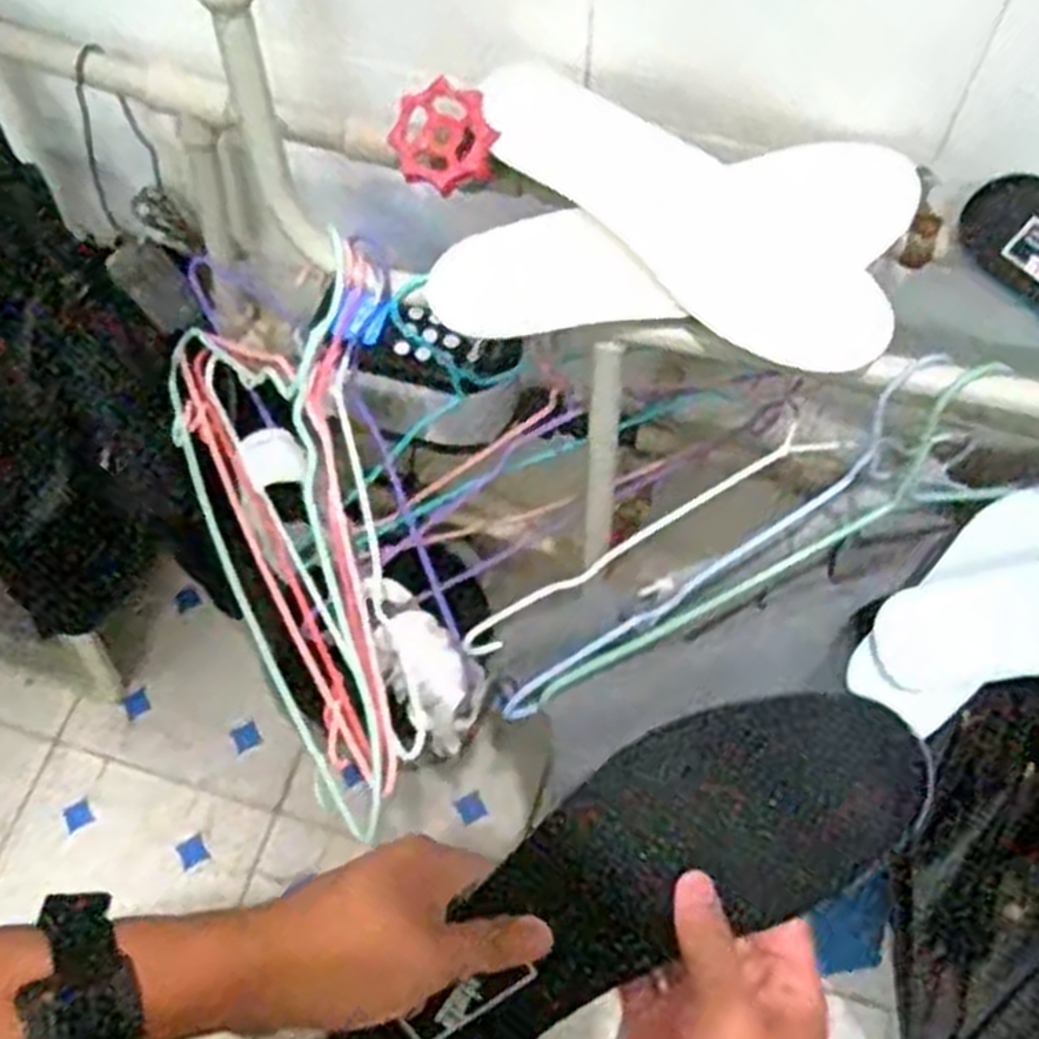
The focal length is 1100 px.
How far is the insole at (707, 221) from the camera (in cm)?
59.3
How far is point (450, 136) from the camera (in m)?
0.578
